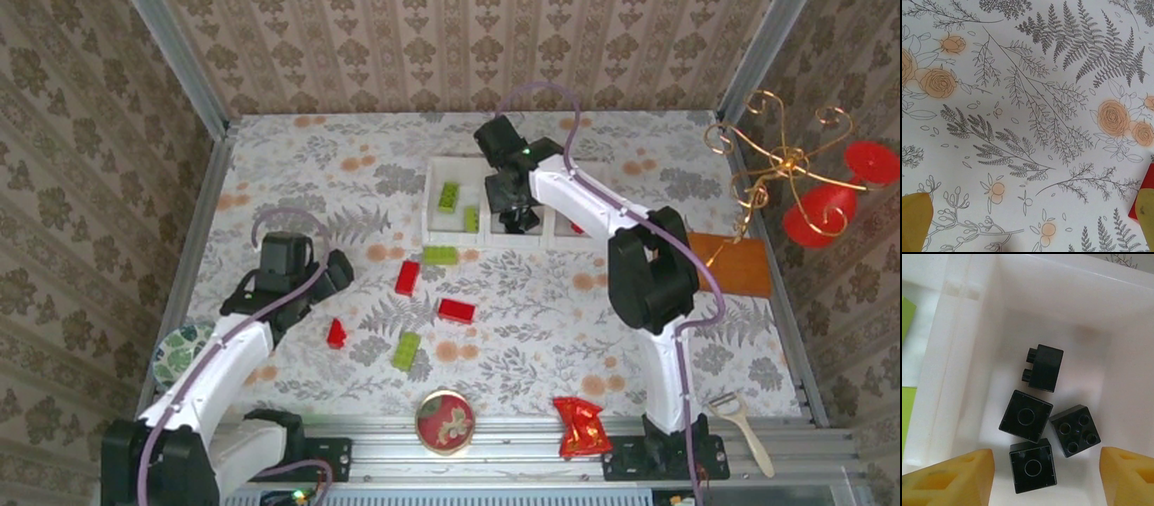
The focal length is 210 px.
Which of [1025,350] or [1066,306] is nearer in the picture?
[1066,306]

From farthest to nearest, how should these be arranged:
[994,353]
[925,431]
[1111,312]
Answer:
[994,353], [1111,312], [925,431]

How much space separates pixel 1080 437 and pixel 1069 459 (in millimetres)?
31

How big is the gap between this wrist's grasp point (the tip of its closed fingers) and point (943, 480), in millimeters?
43

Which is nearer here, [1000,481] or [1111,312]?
[1111,312]

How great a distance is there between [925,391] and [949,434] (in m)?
0.023

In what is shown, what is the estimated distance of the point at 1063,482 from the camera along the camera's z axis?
7.01 inches

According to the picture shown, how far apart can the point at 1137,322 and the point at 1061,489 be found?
15.1 centimetres

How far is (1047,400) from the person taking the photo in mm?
178

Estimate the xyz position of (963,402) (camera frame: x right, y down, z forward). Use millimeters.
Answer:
(-32, 11, 104)

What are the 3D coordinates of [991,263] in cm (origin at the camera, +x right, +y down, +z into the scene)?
(-1.8, -5.8, 10.4)

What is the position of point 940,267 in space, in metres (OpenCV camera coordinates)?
(-0.072, -0.093, 0.175)

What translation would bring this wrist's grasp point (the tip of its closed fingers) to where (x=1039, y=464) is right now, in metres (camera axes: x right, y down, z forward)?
(0.000, 0.029, 0.062)

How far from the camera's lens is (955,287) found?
103mm

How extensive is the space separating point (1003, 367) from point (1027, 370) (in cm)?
3.1

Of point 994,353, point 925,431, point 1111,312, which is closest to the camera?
point 925,431

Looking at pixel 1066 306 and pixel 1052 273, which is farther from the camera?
pixel 1066 306

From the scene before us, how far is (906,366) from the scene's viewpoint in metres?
0.175

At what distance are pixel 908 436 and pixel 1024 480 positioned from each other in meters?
0.089

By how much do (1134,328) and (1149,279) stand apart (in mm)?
43

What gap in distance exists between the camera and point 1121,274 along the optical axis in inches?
4.13

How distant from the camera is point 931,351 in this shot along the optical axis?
4.00 inches

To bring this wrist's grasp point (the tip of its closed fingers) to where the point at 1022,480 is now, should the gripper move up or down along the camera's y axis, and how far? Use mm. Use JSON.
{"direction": "down", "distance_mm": 40}

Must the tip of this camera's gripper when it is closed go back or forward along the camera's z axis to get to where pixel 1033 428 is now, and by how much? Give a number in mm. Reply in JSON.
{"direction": "forward", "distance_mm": 61}

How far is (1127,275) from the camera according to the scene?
10.5cm

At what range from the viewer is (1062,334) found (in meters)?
0.176

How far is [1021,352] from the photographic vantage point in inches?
6.99
